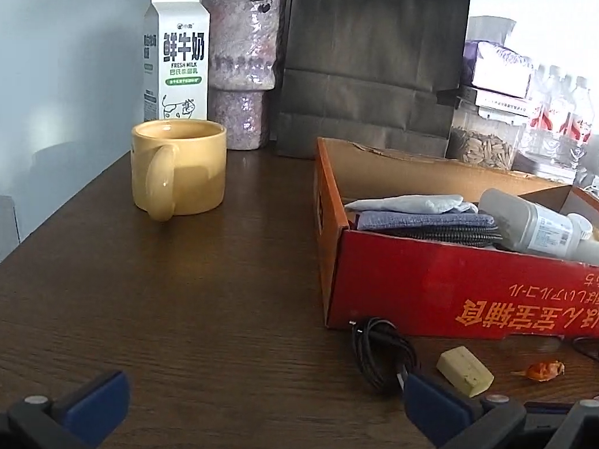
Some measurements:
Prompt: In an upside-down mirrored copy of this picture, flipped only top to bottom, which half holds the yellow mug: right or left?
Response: Left

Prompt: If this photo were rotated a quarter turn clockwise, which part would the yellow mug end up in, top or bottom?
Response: Top

